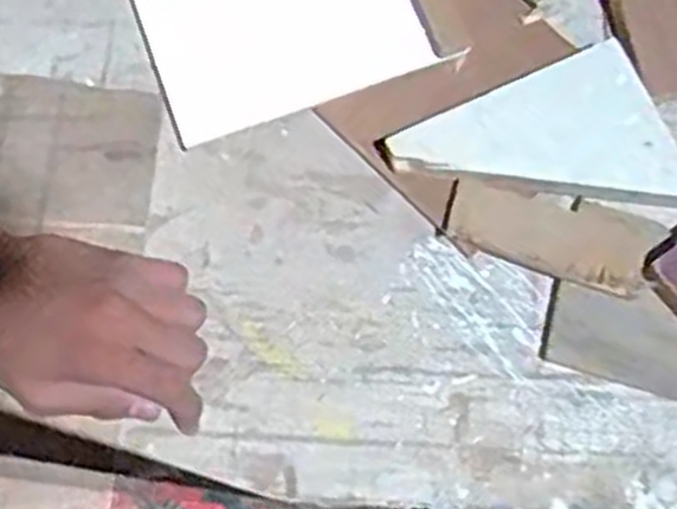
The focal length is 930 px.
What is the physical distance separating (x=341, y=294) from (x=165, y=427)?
0.124 metres

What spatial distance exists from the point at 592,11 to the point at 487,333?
22.2 centimetres

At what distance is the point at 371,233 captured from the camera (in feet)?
1.820

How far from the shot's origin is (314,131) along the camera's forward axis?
573 mm

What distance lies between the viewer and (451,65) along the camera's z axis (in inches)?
22.46

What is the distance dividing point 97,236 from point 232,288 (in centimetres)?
8.5

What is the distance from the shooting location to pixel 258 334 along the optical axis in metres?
0.536

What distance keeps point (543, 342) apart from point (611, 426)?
57 mm

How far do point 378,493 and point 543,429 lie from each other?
3.83 inches

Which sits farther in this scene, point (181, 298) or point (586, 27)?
point (586, 27)

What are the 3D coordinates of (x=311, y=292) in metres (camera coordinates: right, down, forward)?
(-0.016, 0.022, 0.544)

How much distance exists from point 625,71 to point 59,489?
404 mm

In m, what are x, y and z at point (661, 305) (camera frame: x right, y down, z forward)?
(0.178, 0.028, 0.523)

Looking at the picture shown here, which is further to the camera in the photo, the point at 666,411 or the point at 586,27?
the point at 586,27

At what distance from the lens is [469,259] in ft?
1.798

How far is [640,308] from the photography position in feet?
1.723

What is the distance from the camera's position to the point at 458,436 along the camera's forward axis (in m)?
0.520

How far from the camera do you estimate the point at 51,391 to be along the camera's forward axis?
490 mm

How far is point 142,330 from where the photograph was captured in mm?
491

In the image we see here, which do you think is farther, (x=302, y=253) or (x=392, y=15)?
(x=392, y=15)

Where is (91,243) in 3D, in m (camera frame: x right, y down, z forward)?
(-0.143, -0.007, 0.539)
